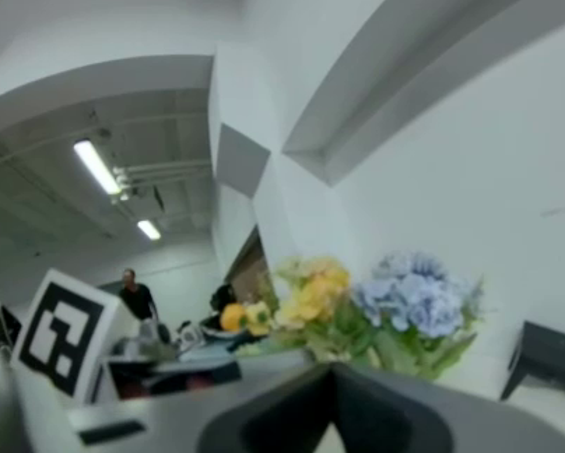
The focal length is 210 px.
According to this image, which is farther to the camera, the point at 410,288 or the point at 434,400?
the point at 410,288

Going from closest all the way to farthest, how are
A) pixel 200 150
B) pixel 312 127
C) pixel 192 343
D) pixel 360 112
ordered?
1. pixel 360 112
2. pixel 312 127
3. pixel 192 343
4. pixel 200 150

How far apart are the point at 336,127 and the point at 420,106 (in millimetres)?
304

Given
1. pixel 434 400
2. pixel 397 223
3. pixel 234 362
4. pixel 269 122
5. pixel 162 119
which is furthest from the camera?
pixel 162 119

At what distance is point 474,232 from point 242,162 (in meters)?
0.821

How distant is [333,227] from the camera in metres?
0.708

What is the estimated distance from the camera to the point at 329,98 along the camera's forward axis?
529 mm

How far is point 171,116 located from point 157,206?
2178 mm

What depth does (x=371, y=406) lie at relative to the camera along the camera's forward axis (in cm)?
5.8

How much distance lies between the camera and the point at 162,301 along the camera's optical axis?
16.069 ft

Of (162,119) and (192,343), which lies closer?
(192,343)

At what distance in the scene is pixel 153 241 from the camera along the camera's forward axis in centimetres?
529.9

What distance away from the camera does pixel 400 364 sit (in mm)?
144

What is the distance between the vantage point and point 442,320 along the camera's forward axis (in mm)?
111

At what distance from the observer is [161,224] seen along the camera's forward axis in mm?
4774

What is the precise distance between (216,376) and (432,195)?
19.50 inches

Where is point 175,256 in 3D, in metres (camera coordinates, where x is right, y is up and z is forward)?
(-2.798, -0.711, 5.355)

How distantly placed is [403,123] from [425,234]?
278mm

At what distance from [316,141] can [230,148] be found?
0.334 meters

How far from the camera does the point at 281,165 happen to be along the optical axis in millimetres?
728

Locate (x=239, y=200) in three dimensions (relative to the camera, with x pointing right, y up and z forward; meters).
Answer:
(-0.338, 0.206, 1.706)

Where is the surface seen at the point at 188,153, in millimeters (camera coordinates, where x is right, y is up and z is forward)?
(-1416, 1098, 3107)
